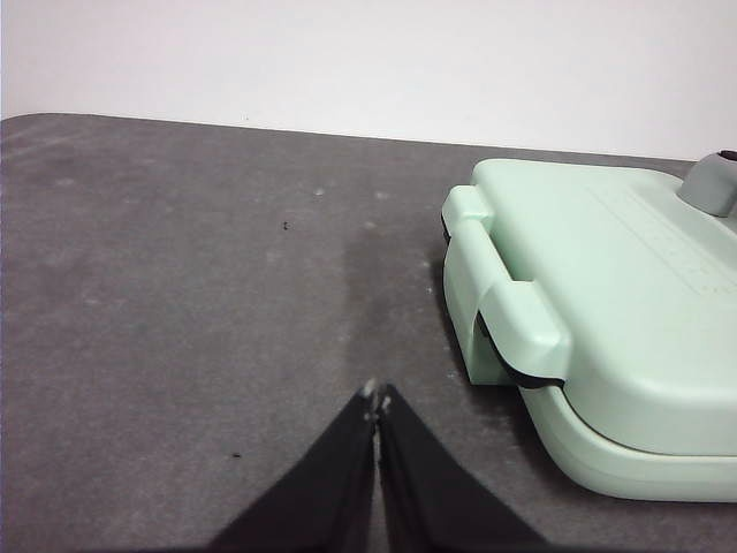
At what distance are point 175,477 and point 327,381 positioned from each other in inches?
3.61

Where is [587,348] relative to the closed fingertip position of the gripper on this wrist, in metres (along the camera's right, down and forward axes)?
(0.084, -0.001, 0.090)

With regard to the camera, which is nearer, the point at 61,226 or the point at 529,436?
the point at 529,436

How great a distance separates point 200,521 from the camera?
0.22 meters

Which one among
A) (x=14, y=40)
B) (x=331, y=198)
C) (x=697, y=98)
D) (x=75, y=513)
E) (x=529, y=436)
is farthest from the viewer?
(x=697, y=98)

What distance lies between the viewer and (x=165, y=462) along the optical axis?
0.787ft

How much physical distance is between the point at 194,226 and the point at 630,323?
1.124ft

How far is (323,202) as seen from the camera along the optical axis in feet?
1.65

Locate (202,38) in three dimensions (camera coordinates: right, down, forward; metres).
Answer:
(-0.209, -0.286, 0.630)

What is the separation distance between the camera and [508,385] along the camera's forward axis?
0.30m

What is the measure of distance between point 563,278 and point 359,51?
0.50 m

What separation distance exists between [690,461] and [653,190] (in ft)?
0.74

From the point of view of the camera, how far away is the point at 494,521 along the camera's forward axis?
0.07 metres

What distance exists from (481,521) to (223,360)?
9.99 inches

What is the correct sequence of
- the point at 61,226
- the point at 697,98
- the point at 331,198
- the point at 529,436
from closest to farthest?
the point at 529,436, the point at 61,226, the point at 331,198, the point at 697,98

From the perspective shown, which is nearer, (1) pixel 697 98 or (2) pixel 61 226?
(2) pixel 61 226

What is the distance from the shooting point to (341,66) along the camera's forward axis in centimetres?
65.9

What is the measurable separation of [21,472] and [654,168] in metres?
0.72

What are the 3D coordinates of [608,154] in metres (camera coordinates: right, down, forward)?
(0.320, -0.169, 0.726)

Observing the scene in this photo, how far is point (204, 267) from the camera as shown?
0.38 meters

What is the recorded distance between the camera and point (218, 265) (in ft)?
1.27

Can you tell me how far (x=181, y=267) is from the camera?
1.248 ft

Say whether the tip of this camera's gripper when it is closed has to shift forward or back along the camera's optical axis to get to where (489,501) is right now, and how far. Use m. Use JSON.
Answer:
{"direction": "back", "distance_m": 0.048}

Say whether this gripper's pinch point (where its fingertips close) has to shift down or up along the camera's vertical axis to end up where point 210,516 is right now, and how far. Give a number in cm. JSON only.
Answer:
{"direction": "down", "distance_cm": 7.1}

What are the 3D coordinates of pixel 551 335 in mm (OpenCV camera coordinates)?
(74, 25, 222)

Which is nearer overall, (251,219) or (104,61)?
(251,219)

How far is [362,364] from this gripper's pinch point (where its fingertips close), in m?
0.19
